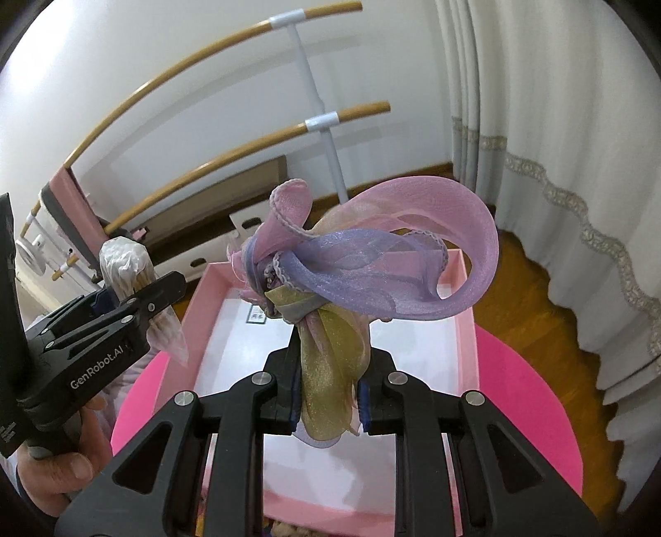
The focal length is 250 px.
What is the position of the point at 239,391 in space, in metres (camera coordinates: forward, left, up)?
(0.068, 0.027, -0.037)

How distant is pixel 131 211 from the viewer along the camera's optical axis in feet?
3.24

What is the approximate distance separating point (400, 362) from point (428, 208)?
170 millimetres

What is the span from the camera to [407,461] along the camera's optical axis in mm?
44

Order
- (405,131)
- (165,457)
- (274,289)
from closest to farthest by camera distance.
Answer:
(165,457), (274,289), (405,131)

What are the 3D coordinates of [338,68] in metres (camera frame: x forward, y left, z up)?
(0.965, -0.055, 0.968)

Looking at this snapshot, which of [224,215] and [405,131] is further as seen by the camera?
[405,131]

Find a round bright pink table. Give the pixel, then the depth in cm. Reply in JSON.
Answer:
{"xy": [520, 405], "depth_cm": 15.4}

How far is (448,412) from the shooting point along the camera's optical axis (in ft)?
0.20

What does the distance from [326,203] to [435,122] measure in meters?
0.86

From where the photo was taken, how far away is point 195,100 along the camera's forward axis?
92.5 cm

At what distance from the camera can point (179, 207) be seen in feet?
4.19

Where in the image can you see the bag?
(128,281)

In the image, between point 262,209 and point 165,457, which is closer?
point 165,457

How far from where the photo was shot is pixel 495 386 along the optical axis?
0.573ft

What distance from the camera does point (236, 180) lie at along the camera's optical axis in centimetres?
125.0

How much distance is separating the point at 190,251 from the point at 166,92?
86.3 centimetres

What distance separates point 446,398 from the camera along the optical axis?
0.224 feet

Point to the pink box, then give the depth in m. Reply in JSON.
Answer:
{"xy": [464, 330], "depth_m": 0.207}

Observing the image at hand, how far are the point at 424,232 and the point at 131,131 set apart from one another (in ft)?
5.06
